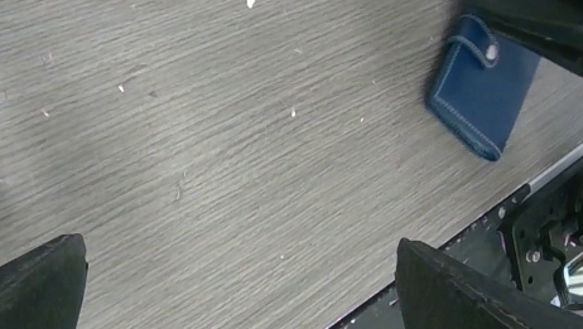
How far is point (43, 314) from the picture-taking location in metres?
0.114

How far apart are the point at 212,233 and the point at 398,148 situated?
0.446 ft

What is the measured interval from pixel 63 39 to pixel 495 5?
246mm

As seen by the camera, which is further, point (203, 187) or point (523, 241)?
point (523, 241)

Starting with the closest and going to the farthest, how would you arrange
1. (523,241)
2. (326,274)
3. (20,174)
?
(20,174), (326,274), (523,241)

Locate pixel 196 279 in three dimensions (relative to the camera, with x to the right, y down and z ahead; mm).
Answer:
(-48, 58, 269)

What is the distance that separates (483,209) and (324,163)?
0.153 metres

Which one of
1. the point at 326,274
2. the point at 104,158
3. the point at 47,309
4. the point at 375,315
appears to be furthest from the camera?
the point at 375,315

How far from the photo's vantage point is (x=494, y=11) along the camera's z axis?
1.097ft

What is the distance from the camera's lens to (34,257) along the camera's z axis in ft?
0.398

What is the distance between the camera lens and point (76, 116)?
228mm

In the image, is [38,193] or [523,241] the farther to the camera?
[523,241]

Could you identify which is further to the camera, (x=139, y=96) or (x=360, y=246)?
(x=360, y=246)

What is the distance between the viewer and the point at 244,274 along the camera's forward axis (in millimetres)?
286

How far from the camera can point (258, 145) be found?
284 mm

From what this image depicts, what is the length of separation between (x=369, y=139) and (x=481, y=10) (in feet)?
0.341

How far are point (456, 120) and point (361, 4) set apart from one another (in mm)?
99

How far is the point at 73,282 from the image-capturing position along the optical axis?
136mm

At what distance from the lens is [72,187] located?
22.9cm

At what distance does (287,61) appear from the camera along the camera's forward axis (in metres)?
0.291

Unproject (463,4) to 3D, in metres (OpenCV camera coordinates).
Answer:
(0.112, -0.105, 0.371)

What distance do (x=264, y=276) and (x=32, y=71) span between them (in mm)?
155

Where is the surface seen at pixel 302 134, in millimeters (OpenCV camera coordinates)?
(5, -16, 301)
